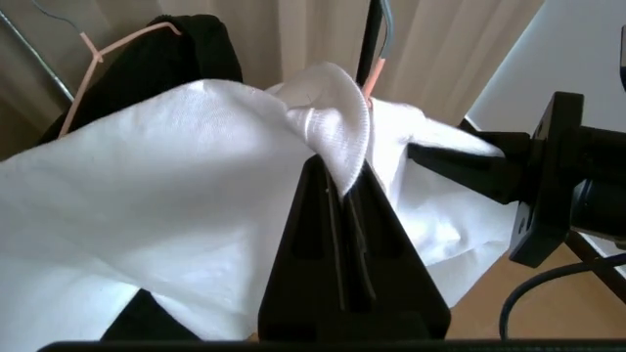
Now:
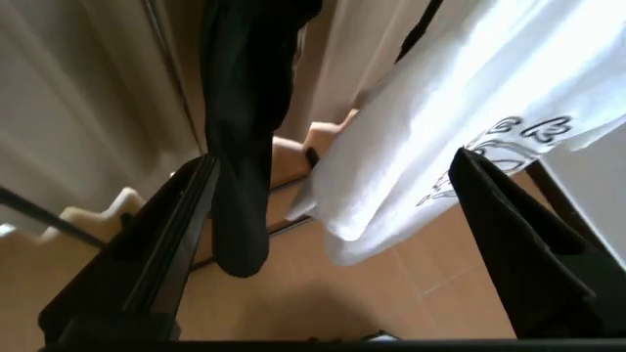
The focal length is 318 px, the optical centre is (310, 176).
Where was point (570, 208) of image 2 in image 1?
[590, 249]
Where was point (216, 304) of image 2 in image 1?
out of view
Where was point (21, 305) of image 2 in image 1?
out of view
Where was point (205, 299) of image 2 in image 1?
out of view
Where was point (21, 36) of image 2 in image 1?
out of view
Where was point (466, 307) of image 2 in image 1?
out of view
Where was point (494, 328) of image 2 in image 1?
out of view
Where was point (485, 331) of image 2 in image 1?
out of view
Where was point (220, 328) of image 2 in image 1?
out of view
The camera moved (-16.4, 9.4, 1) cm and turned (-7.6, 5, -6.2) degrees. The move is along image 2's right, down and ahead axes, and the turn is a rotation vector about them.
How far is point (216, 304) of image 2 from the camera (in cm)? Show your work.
Same point in image 1: out of view, so can't triangulate
Depth by eye ≈ 111.6 cm
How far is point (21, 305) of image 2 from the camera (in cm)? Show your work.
Same point in image 1: out of view, so can't triangulate
Depth by eye ≈ 101.4 cm
